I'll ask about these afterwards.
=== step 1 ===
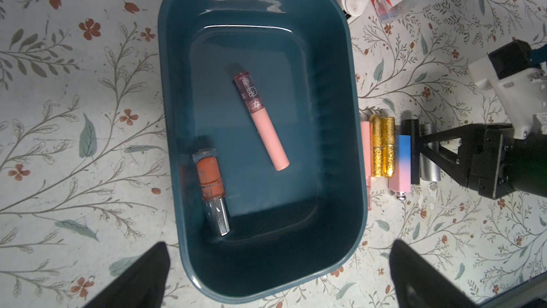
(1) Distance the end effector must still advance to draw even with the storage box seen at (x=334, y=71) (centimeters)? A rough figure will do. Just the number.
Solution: 17
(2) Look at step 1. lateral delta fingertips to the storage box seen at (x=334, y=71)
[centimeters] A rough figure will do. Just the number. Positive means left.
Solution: -6
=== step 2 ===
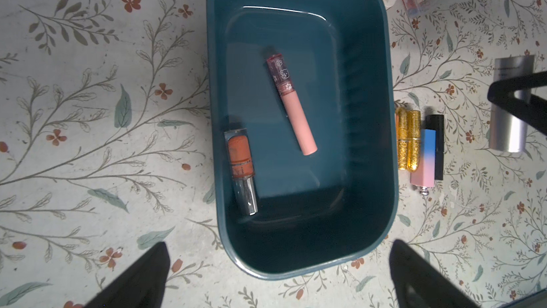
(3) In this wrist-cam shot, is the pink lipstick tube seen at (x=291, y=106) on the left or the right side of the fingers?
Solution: right
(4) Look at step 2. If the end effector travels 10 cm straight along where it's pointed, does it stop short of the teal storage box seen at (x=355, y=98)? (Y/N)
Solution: Y.
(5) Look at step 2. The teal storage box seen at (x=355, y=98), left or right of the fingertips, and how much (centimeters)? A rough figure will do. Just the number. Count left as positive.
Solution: -9
